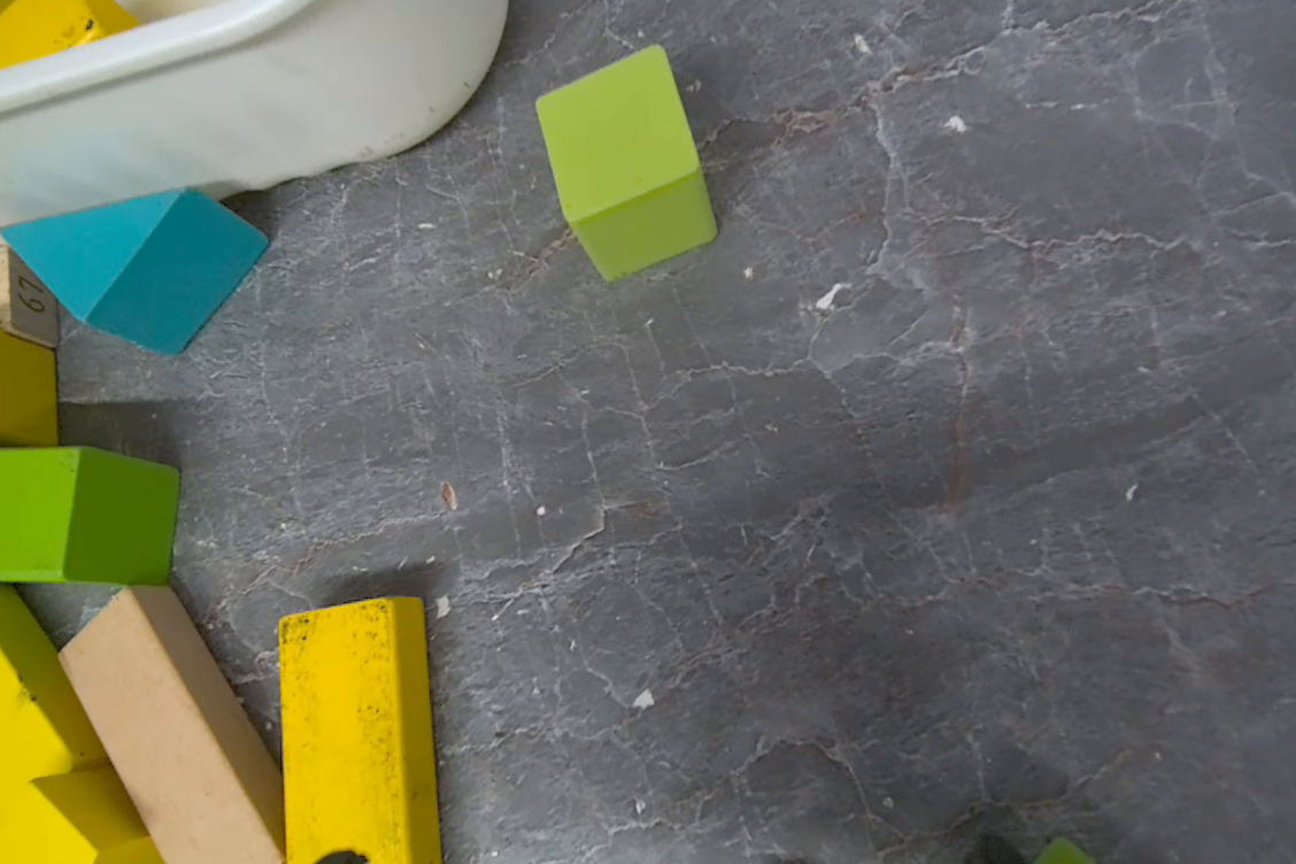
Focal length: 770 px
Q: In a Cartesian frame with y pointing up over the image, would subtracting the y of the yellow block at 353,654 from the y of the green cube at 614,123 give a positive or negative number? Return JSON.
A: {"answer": "positive"}
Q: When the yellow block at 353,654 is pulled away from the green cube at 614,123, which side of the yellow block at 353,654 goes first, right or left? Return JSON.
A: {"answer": "left"}
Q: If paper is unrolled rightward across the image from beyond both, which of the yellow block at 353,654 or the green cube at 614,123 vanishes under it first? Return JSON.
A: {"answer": "the yellow block"}
